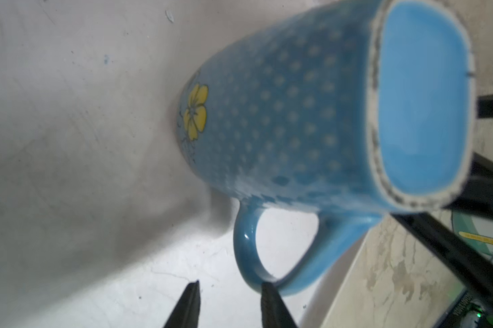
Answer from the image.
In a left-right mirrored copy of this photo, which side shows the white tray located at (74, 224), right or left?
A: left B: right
B
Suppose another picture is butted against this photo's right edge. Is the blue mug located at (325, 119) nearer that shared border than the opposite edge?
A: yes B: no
A
